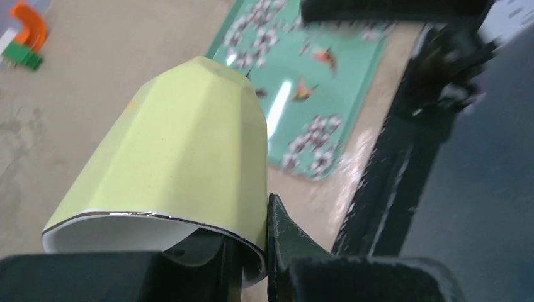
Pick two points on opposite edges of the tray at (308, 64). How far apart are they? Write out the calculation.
Physical size: about 31.7 cm
Edges: (209, 47), (361, 106)
Apparent size = sqrt((361 - 209)^2 + (106 - 47)^2) = 163 px
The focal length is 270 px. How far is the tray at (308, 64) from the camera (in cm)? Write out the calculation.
Depth = focal length * physical size / apparent size = 270 * 31.7 / 163 = 52.5 cm
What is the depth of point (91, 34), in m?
0.53
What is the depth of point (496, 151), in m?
0.52
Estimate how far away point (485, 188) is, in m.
0.50
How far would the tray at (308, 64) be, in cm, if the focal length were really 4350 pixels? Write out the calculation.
Depth = focal length * physical size / apparent size = 4350 * 31.7 / 163 = 846.0 cm
